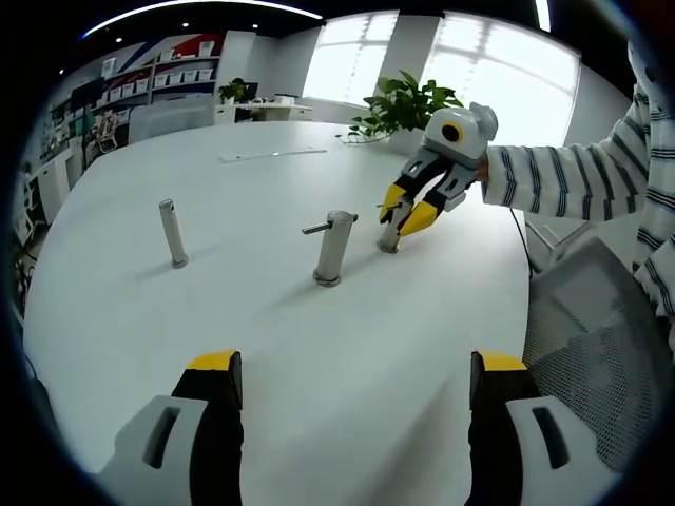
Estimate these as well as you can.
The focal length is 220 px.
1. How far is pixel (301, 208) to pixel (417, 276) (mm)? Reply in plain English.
Roughly 173 millimeters in a straight line.
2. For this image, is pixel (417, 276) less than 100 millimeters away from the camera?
No
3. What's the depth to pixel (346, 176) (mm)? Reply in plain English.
The camera is 430 millimeters from pixel (346, 176).
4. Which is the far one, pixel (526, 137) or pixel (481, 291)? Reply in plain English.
It would be pixel (526, 137).
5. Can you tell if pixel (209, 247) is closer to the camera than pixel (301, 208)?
Yes
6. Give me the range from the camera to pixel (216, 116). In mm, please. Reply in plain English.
1850 millimeters, roughly.
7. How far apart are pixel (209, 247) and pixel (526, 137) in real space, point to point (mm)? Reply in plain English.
approx 2612 millimeters
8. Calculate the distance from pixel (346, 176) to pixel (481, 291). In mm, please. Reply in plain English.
approx 326 millimeters
